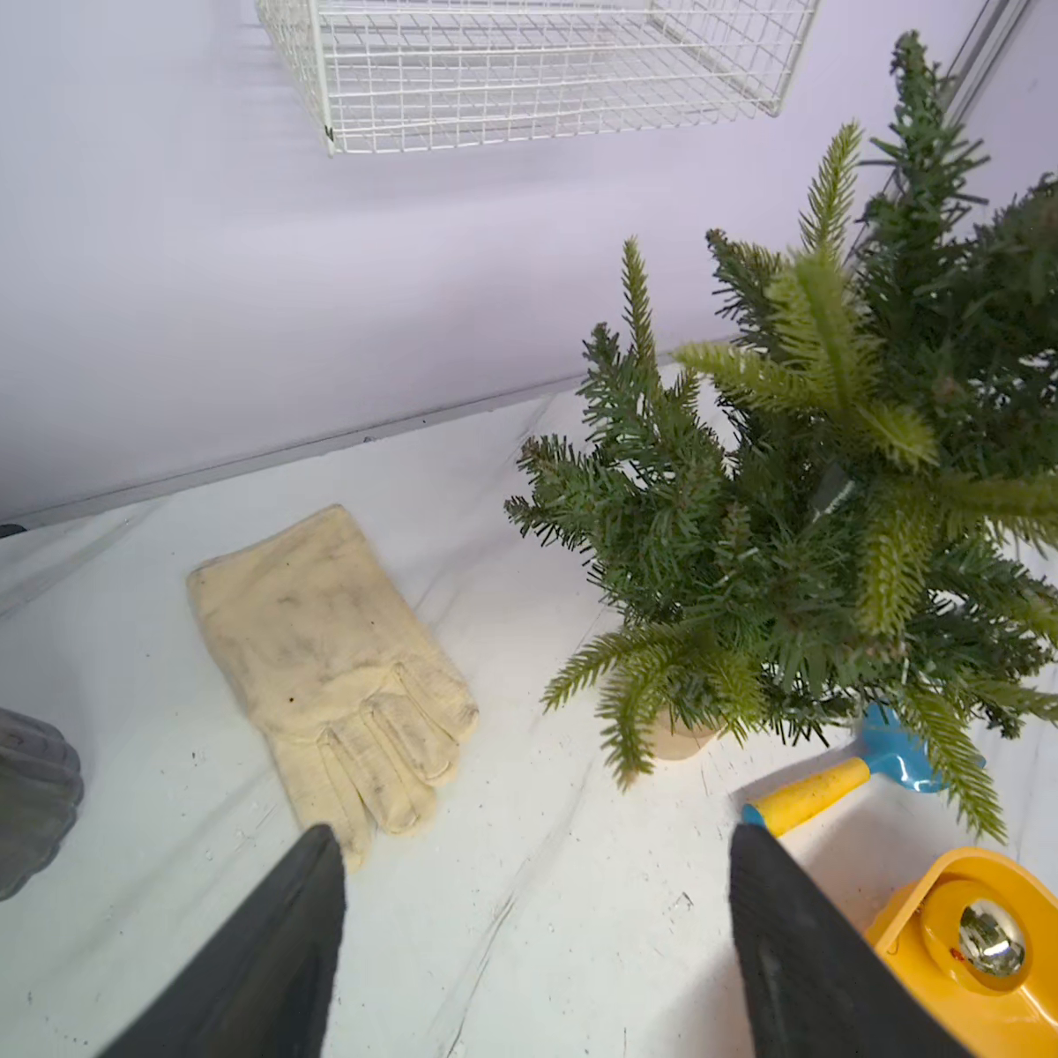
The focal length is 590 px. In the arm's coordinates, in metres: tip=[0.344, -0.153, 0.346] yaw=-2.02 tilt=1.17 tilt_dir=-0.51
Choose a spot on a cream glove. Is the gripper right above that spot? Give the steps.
Cream glove: at (350, 689)
Where the gripper would land: (469, 1000)
Offset right in the image ≈ -0.100 m
Offset up in the image ≈ 0.167 m
Image right, in the arm's axes = (cos(yaw), sin(yaw)) = (cos(-2.02), sin(-2.02)) = (-0.434, -0.901)
Image up, in the arm's axes = (-sin(yaw), cos(yaw)) = (0.901, -0.434)
Move = offset right * image right + offset up * image up = -0.100 * (-0.434, -0.901) + 0.167 * (0.901, -0.434) = (0.194, 0.018) m
Goal = tip + move = (0.344, -0.153) + (0.194, 0.018) = (0.538, -0.135) m
Distance to move = sqrt(0.194^2 + 0.018^2) = 0.195 m
Lined up (within 0.02 m)? 0.195 >= 0.02, so no
